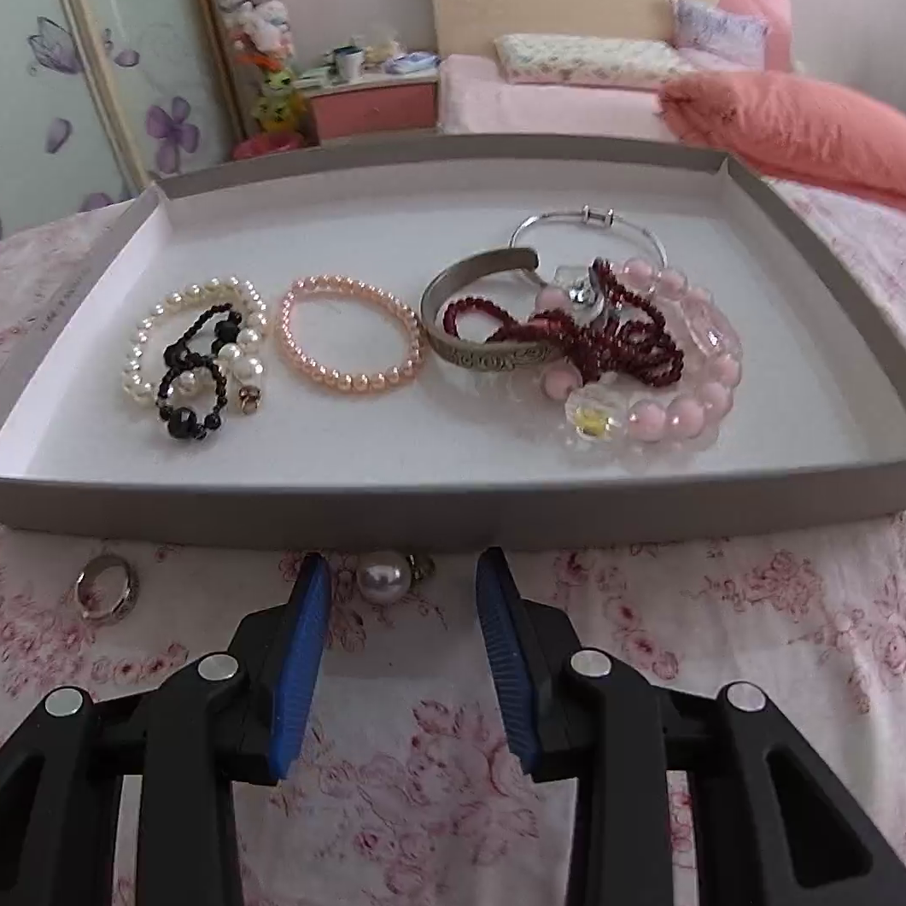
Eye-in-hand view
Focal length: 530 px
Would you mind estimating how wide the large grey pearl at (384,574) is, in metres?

roughly 0.013 metres

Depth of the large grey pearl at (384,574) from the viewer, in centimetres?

It's roughly 12.2 centimetres from the lens.

